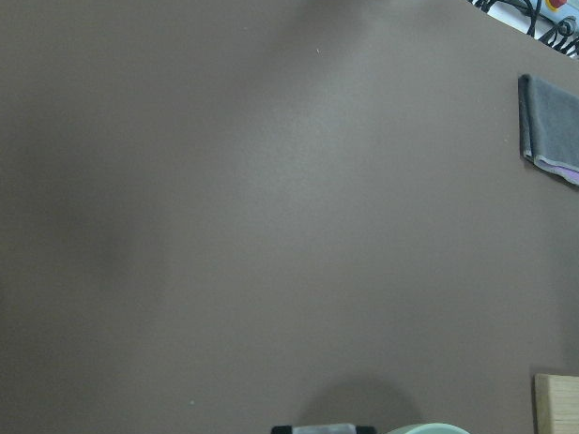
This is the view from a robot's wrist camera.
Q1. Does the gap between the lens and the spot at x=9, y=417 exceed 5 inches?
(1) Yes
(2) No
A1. 1

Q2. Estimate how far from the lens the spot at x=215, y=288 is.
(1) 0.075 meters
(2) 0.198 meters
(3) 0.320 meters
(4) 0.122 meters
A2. 3

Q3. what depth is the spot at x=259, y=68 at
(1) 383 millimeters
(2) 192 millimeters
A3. 1

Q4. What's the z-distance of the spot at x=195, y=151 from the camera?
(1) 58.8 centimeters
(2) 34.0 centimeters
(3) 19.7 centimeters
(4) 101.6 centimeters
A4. 2

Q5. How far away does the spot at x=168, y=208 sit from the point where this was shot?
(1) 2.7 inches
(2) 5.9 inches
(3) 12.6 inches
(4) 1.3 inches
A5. 3

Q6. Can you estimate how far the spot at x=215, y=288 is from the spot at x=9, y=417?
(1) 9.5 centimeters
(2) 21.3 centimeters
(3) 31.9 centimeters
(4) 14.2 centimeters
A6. 4

